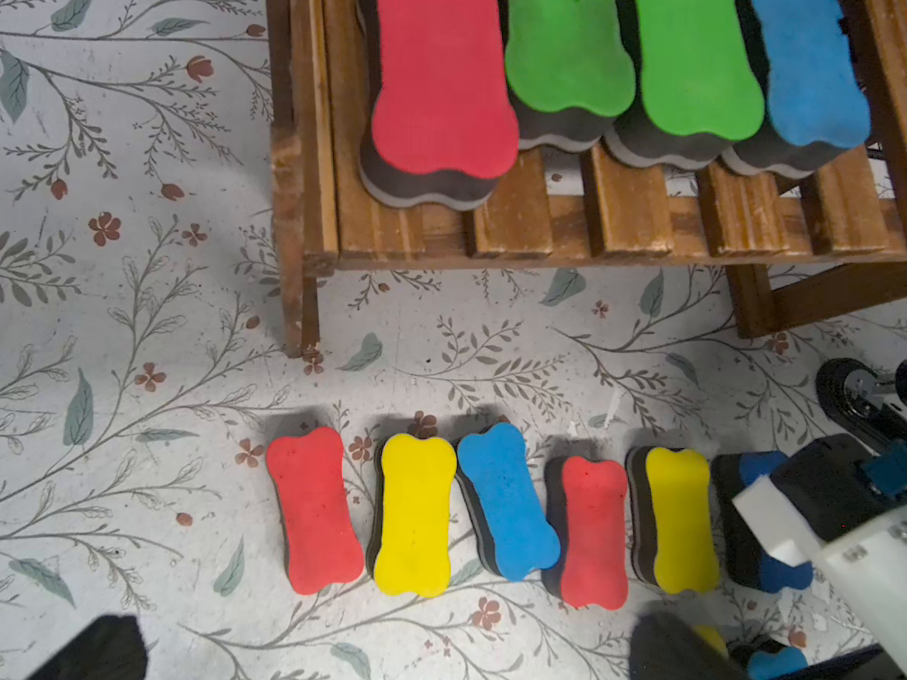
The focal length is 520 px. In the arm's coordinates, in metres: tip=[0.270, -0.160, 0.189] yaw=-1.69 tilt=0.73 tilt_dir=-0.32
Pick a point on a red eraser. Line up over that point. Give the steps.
Red eraser: pixel (304, 460)
Going straight down, the gripper lands at: (320, 545)
Error right in the picture ≈ -0.009 m
Error up in the picture ≈ 0.037 m
Picture right, in the arm's axes = (cos(yaw), sin(yaw)) = (cos(-1.69), sin(-1.69)) = (-0.119, -0.993)
Picture up, in the arm's axes = (-sin(yaw), cos(yaw)) = (0.993, -0.119)
Move = error right × picture right + error up × picture up = -0.009 × (-0.119, -0.993) + 0.037 × (0.993, -0.119) = (0.038, 0.005) m
Goal = tip + move = (0.270, -0.160) + (0.038, 0.005) = (0.308, -0.155) m
Length of the move = √(0.038² + 0.005²) = 0.038 m
Lined up before moving (within 0.02 m)? 0.038 ≥ 0.02, so no
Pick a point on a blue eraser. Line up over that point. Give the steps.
Blue eraser: pixel (520, 541)
Going straight down, the gripper lands at: (320, 545)
Error right in the picture ≈ 0.101 m
Error up in the picture ≈ -0.001 m
Picture right, in the arm's axes = (cos(yaw), sin(yaw)) = (cos(-1.69), sin(-1.69)) = (-0.119, -0.993)
Picture up, in the arm's axes = (-sin(yaw), cos(yaw)) = (0.993, -0.119)
Move = error right × picture right + error up × picture up = 0.101 × (-0.119, -0.993) + (-0.001) × (0.993, -0.119) = (-0.013, -0.100) m
Goal = tip + move = (0.270, -0.160) + (-0.013, -0.100) = (0.257, -0.260) m
Length of the move = √((-0.013)² + (-0.100)²) = 0.101 m
Lined up before moving (within 0.02 m)? 0.101 ≥ 0.02, so no
